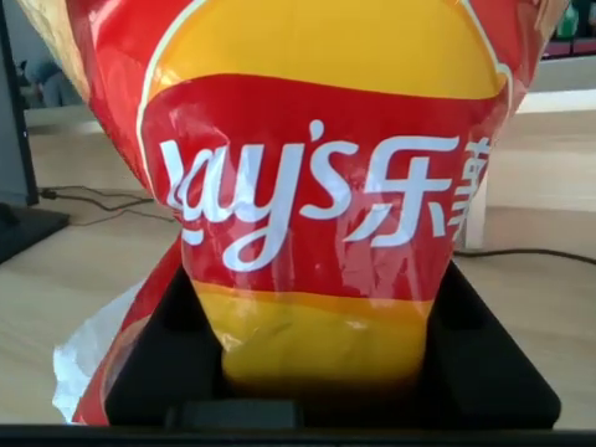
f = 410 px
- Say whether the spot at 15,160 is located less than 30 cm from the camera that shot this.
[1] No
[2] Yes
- 1
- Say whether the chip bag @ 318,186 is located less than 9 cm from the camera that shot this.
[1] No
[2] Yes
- 2
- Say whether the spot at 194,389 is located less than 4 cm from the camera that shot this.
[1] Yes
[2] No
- 2
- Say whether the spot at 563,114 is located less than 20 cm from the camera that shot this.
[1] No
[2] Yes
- 1
